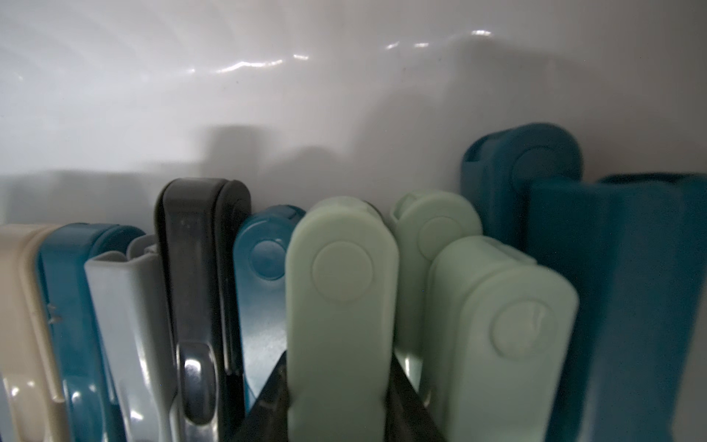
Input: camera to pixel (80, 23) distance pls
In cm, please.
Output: Around 8.9 cm
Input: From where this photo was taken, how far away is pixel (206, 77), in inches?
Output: Around 3.8 in
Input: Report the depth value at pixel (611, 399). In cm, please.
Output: Around 6.3 cm
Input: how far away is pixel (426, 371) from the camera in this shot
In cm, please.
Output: Around 7.7 cm
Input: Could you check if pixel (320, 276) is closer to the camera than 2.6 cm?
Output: No
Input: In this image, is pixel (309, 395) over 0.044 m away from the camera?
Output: Yes
